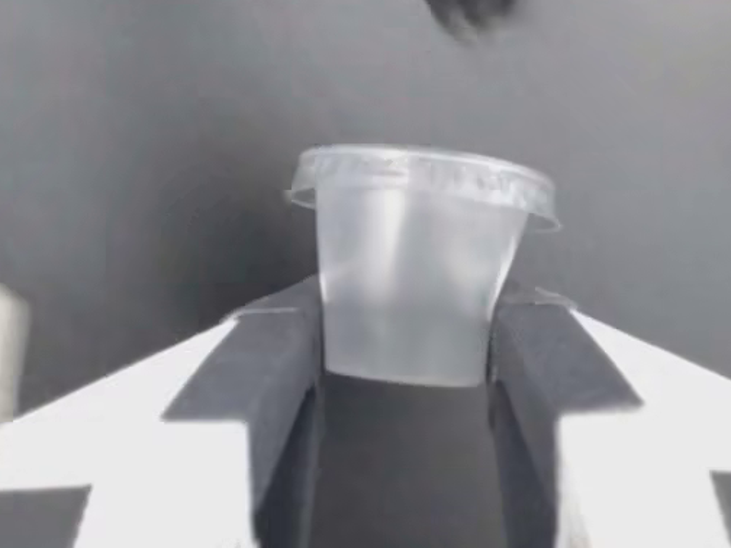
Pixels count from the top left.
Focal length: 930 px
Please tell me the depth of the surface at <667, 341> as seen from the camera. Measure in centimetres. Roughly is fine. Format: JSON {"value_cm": 22}
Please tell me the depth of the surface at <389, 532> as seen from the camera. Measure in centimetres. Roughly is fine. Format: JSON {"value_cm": 19}
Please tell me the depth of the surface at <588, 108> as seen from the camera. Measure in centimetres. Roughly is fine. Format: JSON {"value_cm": 25}
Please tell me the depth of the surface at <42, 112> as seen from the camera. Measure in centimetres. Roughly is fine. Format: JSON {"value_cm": 23}
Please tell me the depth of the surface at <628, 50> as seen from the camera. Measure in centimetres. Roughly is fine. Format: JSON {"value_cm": 26}
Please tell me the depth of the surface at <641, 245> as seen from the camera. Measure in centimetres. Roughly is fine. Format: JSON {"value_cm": 23}
